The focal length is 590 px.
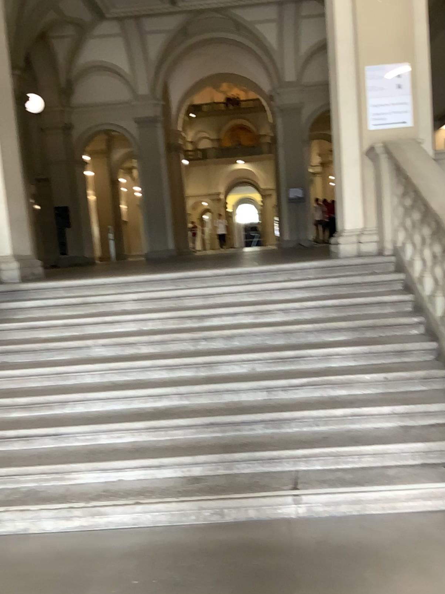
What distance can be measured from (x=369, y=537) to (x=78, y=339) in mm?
2892

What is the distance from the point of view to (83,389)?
14.3 ft

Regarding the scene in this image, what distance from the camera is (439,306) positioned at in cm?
435

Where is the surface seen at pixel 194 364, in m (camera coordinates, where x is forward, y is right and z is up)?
(4.54, -0.21, -0.52)

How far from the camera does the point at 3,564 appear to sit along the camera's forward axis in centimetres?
302

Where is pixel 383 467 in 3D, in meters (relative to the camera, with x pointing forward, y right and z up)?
(3.44, 0.94, -1.00)

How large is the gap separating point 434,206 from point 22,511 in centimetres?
342

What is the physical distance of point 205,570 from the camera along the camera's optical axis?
2810 mm

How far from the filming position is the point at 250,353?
453cm

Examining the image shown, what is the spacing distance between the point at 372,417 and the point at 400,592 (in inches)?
54.8

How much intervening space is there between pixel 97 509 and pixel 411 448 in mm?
1895

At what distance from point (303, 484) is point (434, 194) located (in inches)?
89.3

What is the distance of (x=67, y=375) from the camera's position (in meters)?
4.52

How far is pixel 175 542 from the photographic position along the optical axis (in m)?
3.10

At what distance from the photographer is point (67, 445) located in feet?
12.5

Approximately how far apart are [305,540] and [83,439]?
1.60m

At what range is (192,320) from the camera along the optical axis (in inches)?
197

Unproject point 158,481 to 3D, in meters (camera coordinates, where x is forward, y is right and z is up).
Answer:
(3.54, -0.38, -1.10)
